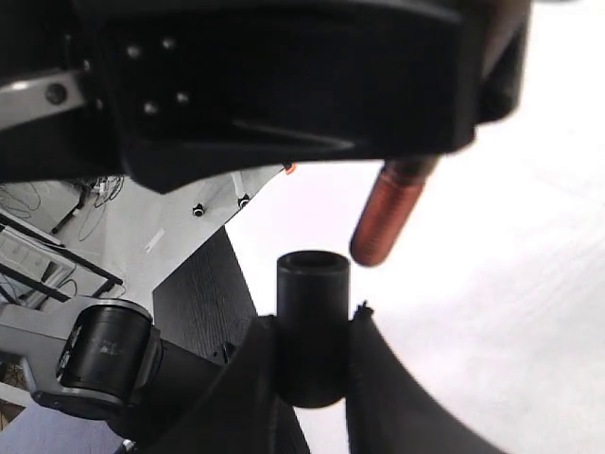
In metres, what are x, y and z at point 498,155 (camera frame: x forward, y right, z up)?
(0.459, 0.188, 0.050)

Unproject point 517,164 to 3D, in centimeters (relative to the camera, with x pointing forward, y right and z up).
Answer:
(43.9, 19.7, 4.0)

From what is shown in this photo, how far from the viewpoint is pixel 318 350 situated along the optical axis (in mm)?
106

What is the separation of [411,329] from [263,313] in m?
0.20

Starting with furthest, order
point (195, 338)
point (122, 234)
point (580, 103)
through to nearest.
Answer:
point (122, 234) > point (195, 338) > point (580, 103)

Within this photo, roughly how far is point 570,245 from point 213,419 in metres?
0.36

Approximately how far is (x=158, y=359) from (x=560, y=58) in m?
0.50

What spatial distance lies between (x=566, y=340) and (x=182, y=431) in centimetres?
33.2

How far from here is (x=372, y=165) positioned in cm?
57.3

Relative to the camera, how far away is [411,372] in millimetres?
387

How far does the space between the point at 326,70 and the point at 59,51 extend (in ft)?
0.17

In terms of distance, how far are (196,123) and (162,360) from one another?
419 millimetres

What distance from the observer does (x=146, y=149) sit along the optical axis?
0.275 ft

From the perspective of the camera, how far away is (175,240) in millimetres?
2508

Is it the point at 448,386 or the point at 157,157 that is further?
the point at 448,386

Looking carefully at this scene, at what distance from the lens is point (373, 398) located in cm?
8.0

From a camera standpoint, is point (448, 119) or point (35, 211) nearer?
point (448, 119)

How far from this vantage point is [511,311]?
364 mm

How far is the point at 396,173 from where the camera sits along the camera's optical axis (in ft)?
0.27

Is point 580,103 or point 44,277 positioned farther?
point 44,277

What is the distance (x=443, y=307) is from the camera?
15.85 inches

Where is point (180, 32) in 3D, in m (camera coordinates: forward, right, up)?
(0.073, -0.020, 0.027)

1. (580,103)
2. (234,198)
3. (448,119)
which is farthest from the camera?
(234,198)
